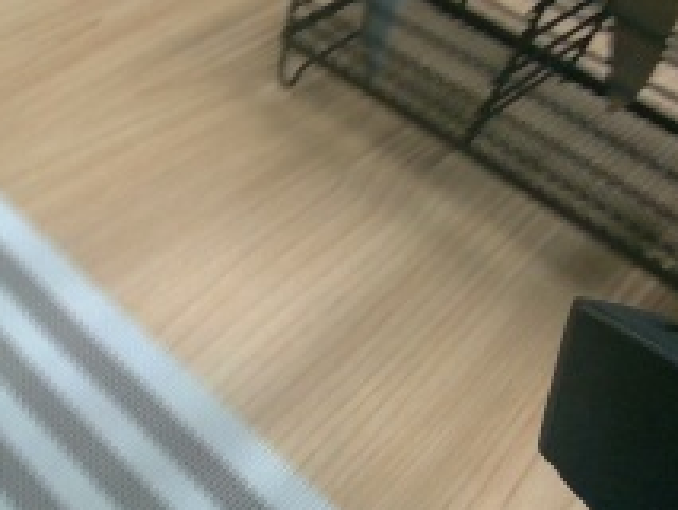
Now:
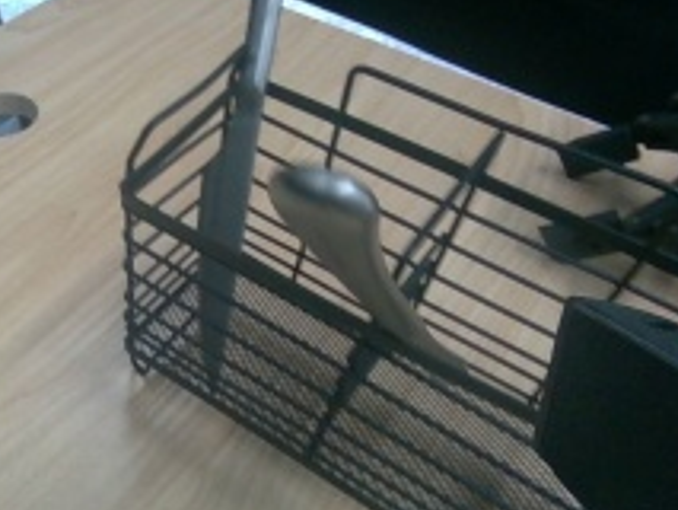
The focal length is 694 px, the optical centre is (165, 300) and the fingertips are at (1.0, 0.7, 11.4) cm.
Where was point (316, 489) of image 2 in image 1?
[466, 197]
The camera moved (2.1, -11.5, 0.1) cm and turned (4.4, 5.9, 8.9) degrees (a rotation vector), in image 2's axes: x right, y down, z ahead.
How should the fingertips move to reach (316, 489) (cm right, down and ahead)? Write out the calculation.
Same point in image 1: (466, 197)
Lens distortion: small
With the camera's turn undone = (466, 197) rotated by (-4.4, -5.9, -8.9) degrees = (368, 216)
Parallax in y = 216 - 489 = -273 px
Pixels from centre = 216 - 300 = -84 px
Depth = (focal length * move down - pixels from centre * move ahead) / parallax = (694 * (-11.5) - (-84) * 0.1) / (-273) = (-7981 - (-8.4)) / (-273) = -7972.6 / (-273) = 29.2 cm
Right of the camera = (x - centre x) * depth / focal length = (316 - 165) * 29.2 / 694 = 6.4 cm
Down from the camera = (y - centre y) * depth / focal length = (489 - 300) * 29.2 / 694 = 8.0 cm
Offset = (right, down, depth) - fingertips = (6.4, 8.0, 29.2) - (1.0, 0.7, 11.4) = (5.4, 7.3, 17.8) cm
If I closed now, would that point be between the fingertips? no
